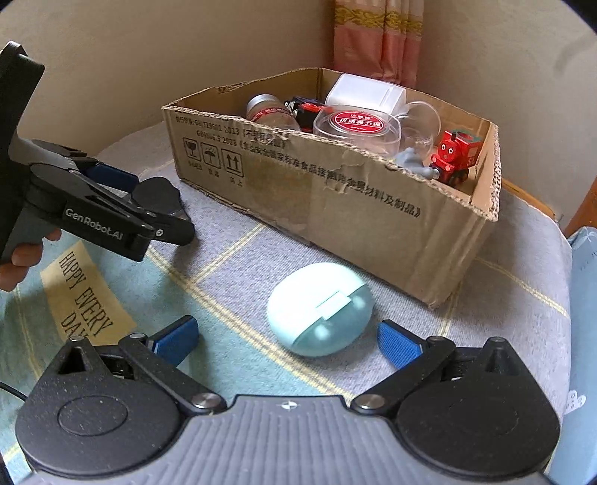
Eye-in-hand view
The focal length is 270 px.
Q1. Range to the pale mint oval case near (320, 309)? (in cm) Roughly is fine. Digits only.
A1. 13

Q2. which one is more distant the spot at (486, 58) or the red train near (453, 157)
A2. spot at (486, 58)

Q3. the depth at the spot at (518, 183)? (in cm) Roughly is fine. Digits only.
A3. 72

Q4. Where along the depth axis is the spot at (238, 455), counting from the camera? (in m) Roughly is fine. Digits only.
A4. 0.04

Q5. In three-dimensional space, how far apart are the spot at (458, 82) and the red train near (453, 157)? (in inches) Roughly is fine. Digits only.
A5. 32

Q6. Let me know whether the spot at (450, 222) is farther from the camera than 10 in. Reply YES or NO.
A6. NO

